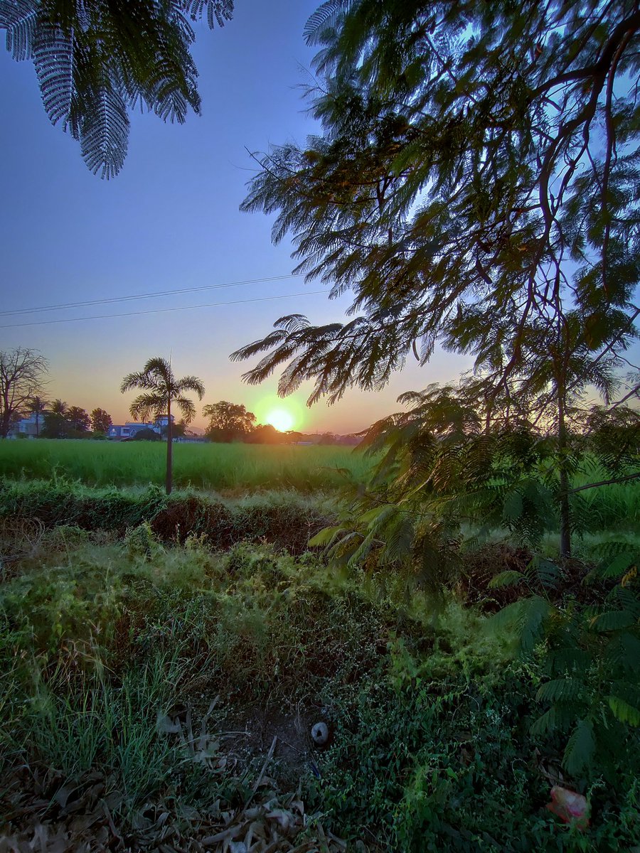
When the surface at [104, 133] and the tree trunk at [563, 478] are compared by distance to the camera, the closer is the surface at [104, 133].
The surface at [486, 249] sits 608 centimeters from the camera.
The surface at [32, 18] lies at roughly 373 centimeters from the camera.
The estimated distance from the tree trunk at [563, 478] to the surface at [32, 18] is 674 centimeters.
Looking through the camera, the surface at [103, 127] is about 407 centimeters away.
